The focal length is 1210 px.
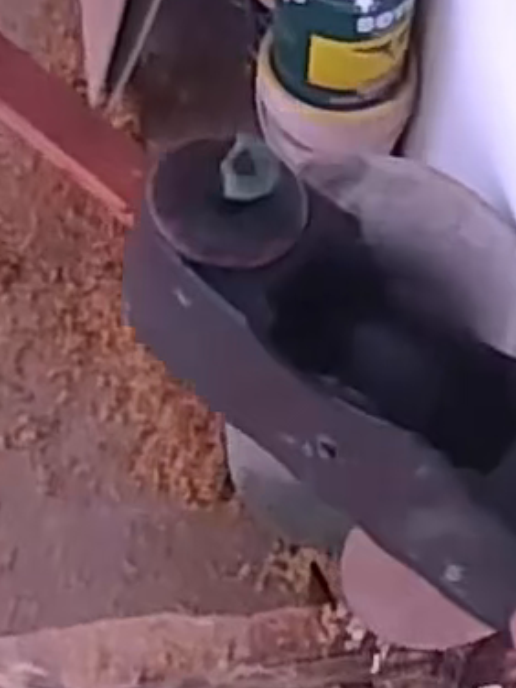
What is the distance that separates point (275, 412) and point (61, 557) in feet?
3.944

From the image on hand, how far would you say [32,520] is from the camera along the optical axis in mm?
1451

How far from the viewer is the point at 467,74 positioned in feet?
4.502

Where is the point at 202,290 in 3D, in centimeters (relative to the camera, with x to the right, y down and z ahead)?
(-1.2, -1.2, 27.0)

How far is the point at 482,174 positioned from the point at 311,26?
264 mm

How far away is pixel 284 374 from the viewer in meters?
0.268

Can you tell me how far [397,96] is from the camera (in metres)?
1.538

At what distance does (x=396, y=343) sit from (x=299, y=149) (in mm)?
1345

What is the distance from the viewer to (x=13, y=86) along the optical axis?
1.108 m

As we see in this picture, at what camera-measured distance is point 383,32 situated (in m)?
1.401

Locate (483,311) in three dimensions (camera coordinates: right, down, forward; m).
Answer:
(0.226, -0.032, 1.193)

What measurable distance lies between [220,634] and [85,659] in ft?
0.330

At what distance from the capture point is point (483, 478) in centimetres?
25.7

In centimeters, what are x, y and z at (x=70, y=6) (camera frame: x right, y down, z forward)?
(-27.5, -49.9, 181.0)

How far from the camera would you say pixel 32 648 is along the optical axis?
35.33 inches

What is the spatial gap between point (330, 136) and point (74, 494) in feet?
1.859

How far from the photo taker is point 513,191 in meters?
1.204
